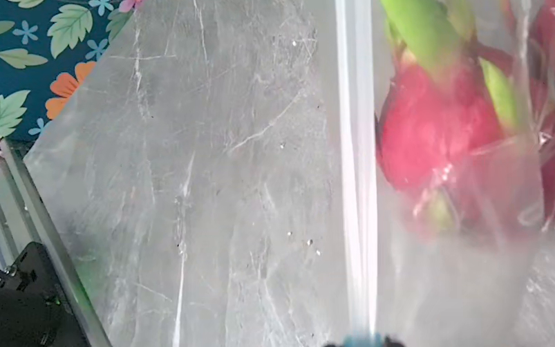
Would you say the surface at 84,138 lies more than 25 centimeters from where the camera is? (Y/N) Y.
